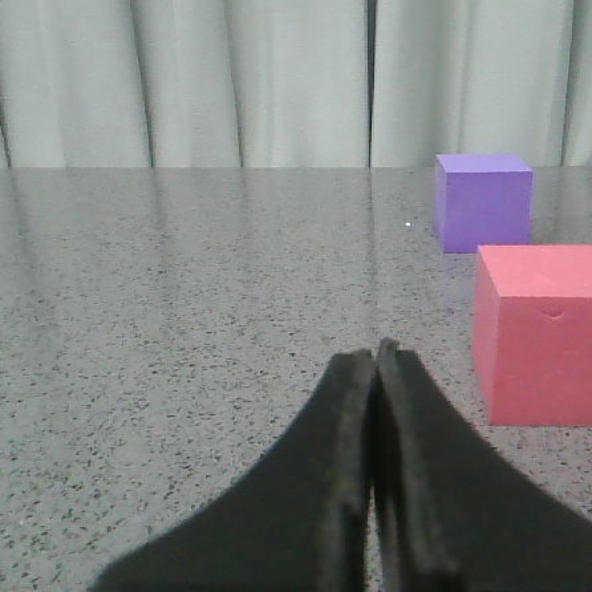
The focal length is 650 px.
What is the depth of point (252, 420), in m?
0.28
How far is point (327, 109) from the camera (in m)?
0.70
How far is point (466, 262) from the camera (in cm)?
44.8
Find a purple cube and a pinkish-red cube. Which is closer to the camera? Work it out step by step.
Purple cube: at (482, 187), depth ≈ 45.0 cm
Pinkish-red cube: at (562, 312), depth ≈ 25.7 cm
Compare the depths: 25.7 < 45.0
Answer: pinkish-red cube
